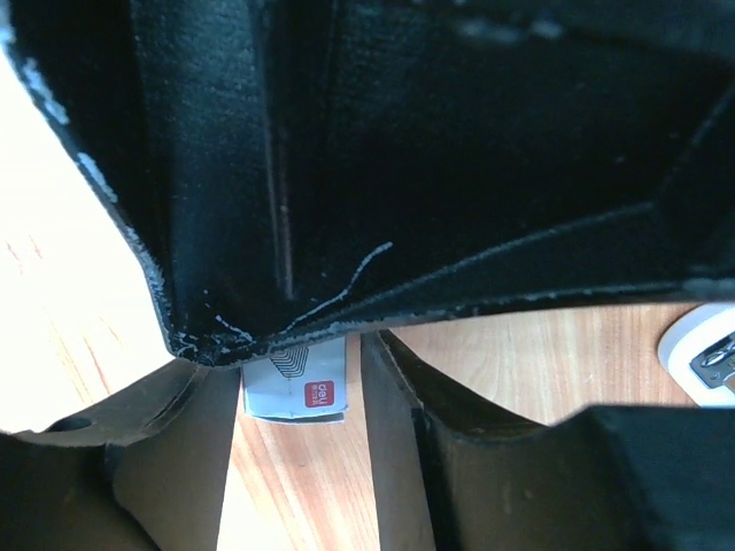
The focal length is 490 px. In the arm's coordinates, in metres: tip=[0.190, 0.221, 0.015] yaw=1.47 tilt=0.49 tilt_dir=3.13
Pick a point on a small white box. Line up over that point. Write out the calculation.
Small white box: pixel (293, 381)
Going straight down, the gripper lands at: (282, 325)
Offset right in the image ≈ 0.006 m
Offset up in the image ≈ -0.006 m
Image right, in the arm's axes = (cos(yaw), sin(yaw)) = (cos(1.47), sin(1.47)) = (0.101, 0.995)
Image up, in the arm's axes = (-sin(yaw), cos(yaw)) = (-0.995, 0.101)
Move = offset right · image right + offset up · image up = 0.006 · (0.101, 0.995) + (-0.006) · (-0.995, 0.101) = (0.007, 0.005) m
Goal = tip + move = (0.190, 0.221) + (0.007, 0.005) = (0.197, 0.226) m
Length of the move = √(0.007² + 0.005²) = 0.009 m
Lined up before the move (within 0.02 m)? 0.009 < 0.02, so yes
